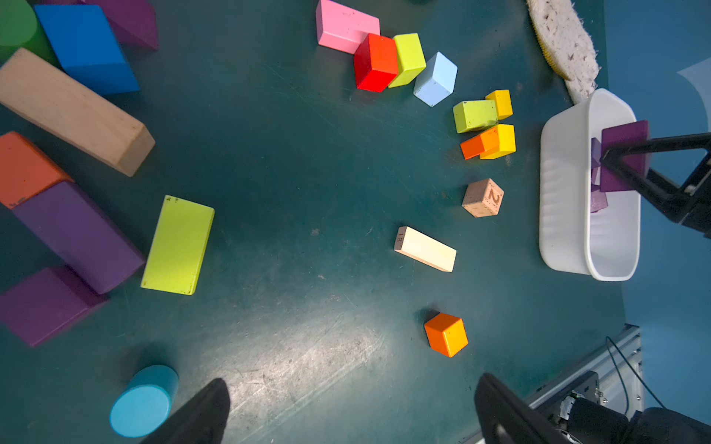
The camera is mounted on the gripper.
<question>Sorting the purple wedge brick located at (60, 215) and the cube located at (445, 330) by pixel x in ascending order, which comes first, the purple wedge brick located at (60, 215) or the cube located at (445, 330)?
A. the cube
B. the purple wedge brick</question>
<answer>B.</answer>
<question>If the robot must leave behind whichever item appears nearer the top of the photo, which of the cube located at (445, 330) or the purple wedge brick located at (60, 215) does it take?
A. the purple wedge brick
B. the cube</question>
<answer>B.</answer>
<question>Of the cube located at (445, 330) or the purple wedge brick located at (60, 215), which one would someone be wrong to call the one on the left in this photo?
A. the purple wedge brick
B. the cube</question>
<answer>B.</answer>
<question>Consider two claims. First: the cube located at (445, 330) is farther from the lens than the purple wedge brick located at (60, 215). Second: the purple wedge brick located at (60, 215) is farther from the lens than the cube located at (445, 330). Which one is wrong, the second claim or the first claim?
A. the second claim
B. the first claim</question>
<answer>A.</answer>
